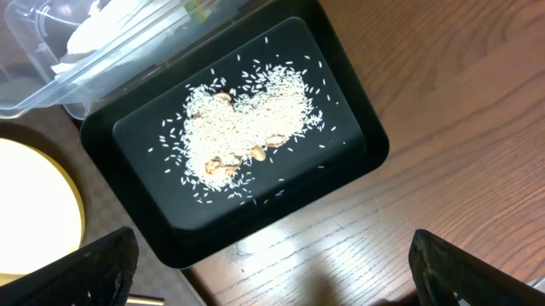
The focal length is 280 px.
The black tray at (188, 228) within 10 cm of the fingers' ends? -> no
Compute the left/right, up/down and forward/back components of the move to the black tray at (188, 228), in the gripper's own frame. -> left by 9.9 cm / down by 15.0 cm / forward by 19.0 cm
